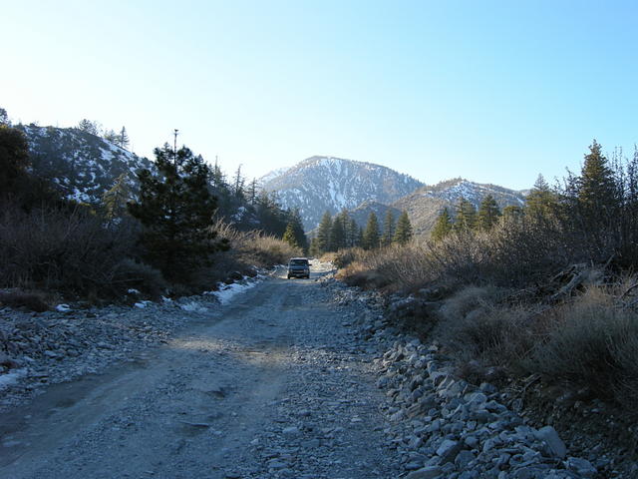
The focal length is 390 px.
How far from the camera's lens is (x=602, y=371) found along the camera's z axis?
11.4ft

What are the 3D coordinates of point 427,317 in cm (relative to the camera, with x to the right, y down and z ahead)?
(233, 169, 849)

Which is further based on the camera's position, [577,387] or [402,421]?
[402,421]

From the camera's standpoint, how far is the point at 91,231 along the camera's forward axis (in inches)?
510

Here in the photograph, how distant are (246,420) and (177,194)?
12865 millimetres

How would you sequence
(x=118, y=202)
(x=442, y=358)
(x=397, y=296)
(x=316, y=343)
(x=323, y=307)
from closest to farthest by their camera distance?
(x=442, y=358) < (x=316, y=343) < (x=397, y=296) < (x=323, y=307) < (x=118, y=202)

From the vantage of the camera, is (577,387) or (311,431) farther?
(311,431)

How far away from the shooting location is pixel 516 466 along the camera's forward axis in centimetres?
290

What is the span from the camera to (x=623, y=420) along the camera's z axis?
2.90m

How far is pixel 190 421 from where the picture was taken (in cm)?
451

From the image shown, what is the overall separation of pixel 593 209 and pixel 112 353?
31.0ft

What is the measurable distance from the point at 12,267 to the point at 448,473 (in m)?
12.6

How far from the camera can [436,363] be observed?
5.86m

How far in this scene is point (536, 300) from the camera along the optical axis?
683 centimetres

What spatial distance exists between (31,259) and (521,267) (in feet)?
42.8

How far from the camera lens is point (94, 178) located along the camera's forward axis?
249ft

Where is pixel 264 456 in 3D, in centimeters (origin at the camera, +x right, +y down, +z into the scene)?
(-52, 209, 379)

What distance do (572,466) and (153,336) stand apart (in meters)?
8.07

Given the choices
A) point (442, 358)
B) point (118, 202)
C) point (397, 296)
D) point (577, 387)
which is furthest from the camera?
point (118, 202)

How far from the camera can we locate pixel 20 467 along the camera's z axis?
3340 millimetres

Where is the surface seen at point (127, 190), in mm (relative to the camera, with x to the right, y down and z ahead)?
(-22411, -5763, 46031)

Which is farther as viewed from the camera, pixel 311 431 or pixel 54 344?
pixel 54 344

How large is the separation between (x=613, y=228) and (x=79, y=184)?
76.1m
